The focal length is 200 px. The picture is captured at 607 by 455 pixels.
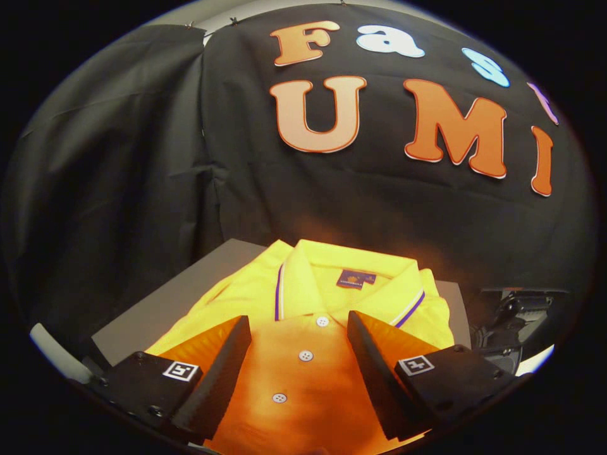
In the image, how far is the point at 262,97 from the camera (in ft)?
1.927

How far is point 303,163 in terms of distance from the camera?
67.0 centimetres

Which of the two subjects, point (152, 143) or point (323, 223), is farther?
point (323, 223)

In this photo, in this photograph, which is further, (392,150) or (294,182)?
(294,182)

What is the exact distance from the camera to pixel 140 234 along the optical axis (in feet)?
1.678

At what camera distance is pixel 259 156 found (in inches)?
28.08

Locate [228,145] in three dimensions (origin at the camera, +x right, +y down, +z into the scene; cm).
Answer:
(-28.1, -35.8, 67.6)

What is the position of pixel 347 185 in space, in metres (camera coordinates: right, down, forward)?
(0.145, -0.159, 0.650)

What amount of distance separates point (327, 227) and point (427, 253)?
0.393 meters

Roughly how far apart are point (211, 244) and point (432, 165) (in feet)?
2.898

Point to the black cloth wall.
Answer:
[139,158]

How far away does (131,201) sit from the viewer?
1.503ft

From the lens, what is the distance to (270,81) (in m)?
0.546

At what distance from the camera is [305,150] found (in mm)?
643

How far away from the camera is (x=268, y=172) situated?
73.6cm

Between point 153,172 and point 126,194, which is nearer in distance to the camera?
point 126,194

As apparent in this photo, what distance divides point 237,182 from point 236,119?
0.972 ft

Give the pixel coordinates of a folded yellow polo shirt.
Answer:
(324, 296)

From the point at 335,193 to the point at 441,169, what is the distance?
373 millimetres
